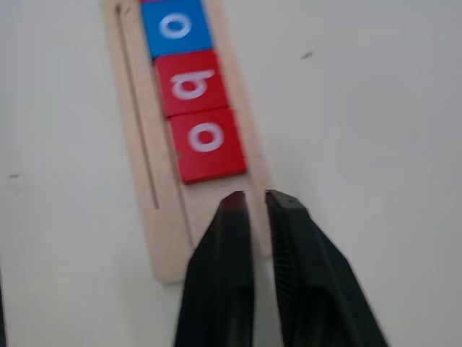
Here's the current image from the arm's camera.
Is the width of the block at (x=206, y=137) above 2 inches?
no

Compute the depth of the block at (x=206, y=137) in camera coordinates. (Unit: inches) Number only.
5

